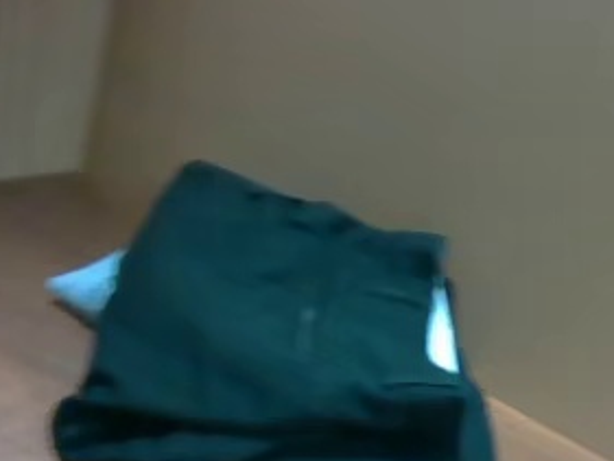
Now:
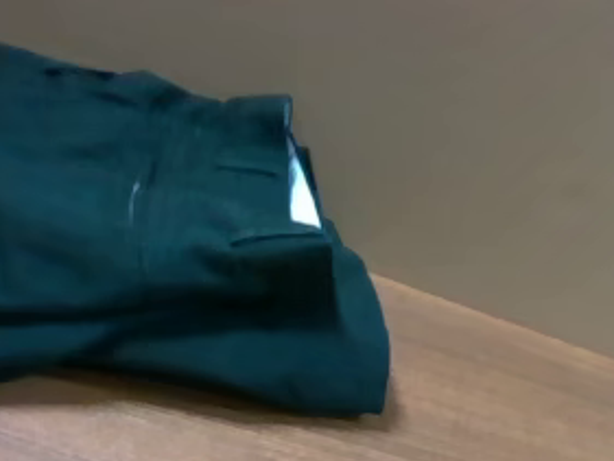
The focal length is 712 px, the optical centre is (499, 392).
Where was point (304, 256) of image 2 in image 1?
[440, 405]
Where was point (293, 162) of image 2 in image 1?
[437, 302]
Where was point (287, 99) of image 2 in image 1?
[440, 240]
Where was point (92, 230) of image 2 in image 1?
[273, 359]
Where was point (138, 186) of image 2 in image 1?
[311, 313]
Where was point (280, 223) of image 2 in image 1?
[422, 366]
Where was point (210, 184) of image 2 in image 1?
[368, 312]
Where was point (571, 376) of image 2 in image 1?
out of view
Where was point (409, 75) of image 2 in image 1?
[554, 234]
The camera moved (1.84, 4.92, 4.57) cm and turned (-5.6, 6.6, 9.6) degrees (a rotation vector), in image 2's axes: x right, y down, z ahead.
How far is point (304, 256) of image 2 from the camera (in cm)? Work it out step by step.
In image 1: (440, 405)
Lens distortion: small
Without the rotation = (440, 405) rotated by (5.6, -6.6, -9.6) degrees = (354, 352)
Shift in y = 352 - 256 = 96 px
Pixels from centre = 352 - 392 = -40 px
Depth = (focal length * move down - pixels from centre * move ahead) / shift = (712 * 4.92 - (-40) * 4.57) / 96 = (3503.04 - (-182.8)) / 96 = 3685.84 / 96 = 38.4 cm
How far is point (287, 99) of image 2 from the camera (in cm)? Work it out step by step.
In image 1: (440, 240)
Lens distortion: small
Without the rotation = (440, 240) rotated by (5.6, -6.6, -9.6) degrees = (322, 182)
Shift in y = 182 - 99 = 83 px
Pixels from centre = 182 - 392 = -210 px
Depth = (focal length * move down - pixels from centre * move ahead) / shift = (712 * 4.92 - (-210) * 4.57) / 83 = (3503.04 - (-959.7)) / 83 = 4462.74 / 83 = 53.8 cm
